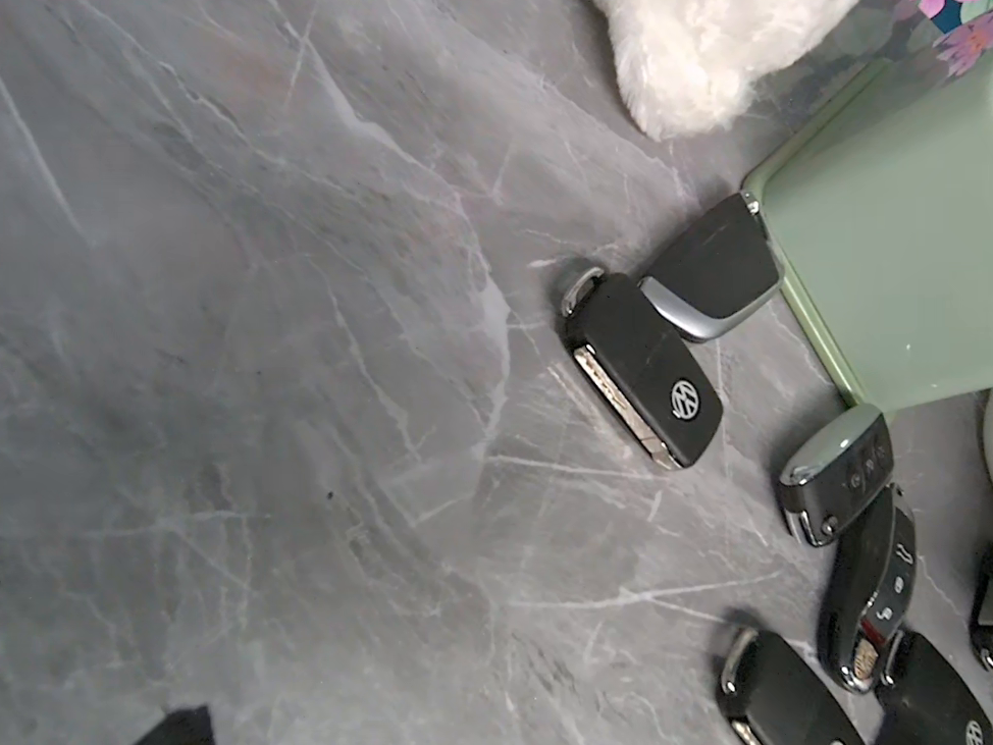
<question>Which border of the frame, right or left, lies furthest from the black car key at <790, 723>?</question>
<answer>left</answer>
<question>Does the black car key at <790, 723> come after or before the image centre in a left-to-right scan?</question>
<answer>after</answer>
